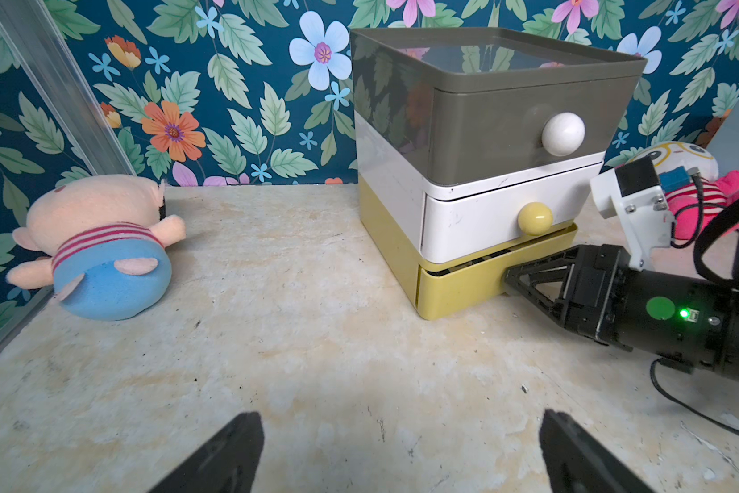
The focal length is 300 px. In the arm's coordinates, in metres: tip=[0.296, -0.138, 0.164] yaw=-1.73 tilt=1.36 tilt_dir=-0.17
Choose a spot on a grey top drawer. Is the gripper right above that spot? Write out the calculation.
Grey top drawer: at (503, 112)
Spot straight below the gripper: below the picture
Gap right in the picture ~ 0.065 m
Gap up in the picture ~ 0.182 m
Picture right, in the arm's axes = (cos(yaw), sin(yaw)) = (cos(-1.73), sin(-1.73)) = (-0.159, -0.987)
Picture up, in the arm's axes = (-sin(yaw), cos(yaw)) = (0.987, -0.159)
Move = gap right * picture right + gap up * picture up = 0.065 * (-0.159, -0.987) + 0.182 * (0.987, -0.159) = (0.169, -0.093) m
Target = tip + move = (0.296, -0.138) + (0.169, -0.093) = (0.465, -0.231) m
Distance to move = sqrt(0.169**2 + (-0.093)**2) = 0.193 m
Lined up (within 0.02 m)? 0.193 >= 0.02, so no
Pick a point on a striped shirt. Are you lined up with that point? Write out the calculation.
Striped shirt: at (104, 236)
Spot straight below the gripper: below the picture
Gap right in the picture ~ -0.279 m
Gap up in the picture ~ 0.187 m
Picture right, in the arm's axes = (cos(yaw), sin(yaw)) = (cos(-1.73), sin(-1.73)) = (-0.159, -0.987)
Picture up, in the arm's axes = (-sin(yaw), cos(yaw)) = (0.987, -0.159)
Move = gap right * picture right + gap up * picture up = -0.279 * (-0.159, -0.987) + 0.187 * (0.987, -0.159) = (0.229, 0.246) m
Target = tip + move = (0.296, -0.138) + (0.229, 0.246) = (0.525, 0.108) m
Distance to move = sqrt(0.229**2 + 0.246**2) = 0.336 m
Lined up (within 0.02 m)? 0.336 >= 0.02, so no
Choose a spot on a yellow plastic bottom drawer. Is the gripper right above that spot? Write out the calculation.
Yellow plastic bottom drawer: at (456, 290)
Spot straight below the gripper: below the picture
Gap right in the picture ~ 0.056 m
Gap up in the picture ~ 0.176 m
Picture right, in the arm's axes = (cos(yaw), sin(yaw)) = (cos(-1.73), sin(-1.73)) = (-0.159, -0.987)
Picture up, in the arm's axes = (-sin(yaw), cos(yaw)) = (0.987, -0.159)
Move = gap right * picture right + gap up * picture up = 0.056 * (-0.159, -0.987) + 0.176 * (0.987, -0.159) = (0.165, -0.083) m
Target = tip + move = (0.296, -0.138) + (0.165, -0.083) = (0.461, -0.221) m
Distance to move = sqrt(0.165**2 + (-0.083)**2) = 0.185 m
Lined up (within 0.02 m)? 0.185 >= 0.02, so no
